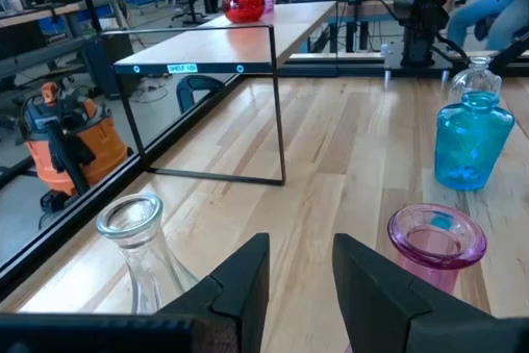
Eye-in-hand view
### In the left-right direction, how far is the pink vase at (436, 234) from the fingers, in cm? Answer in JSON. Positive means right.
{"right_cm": 5.3}

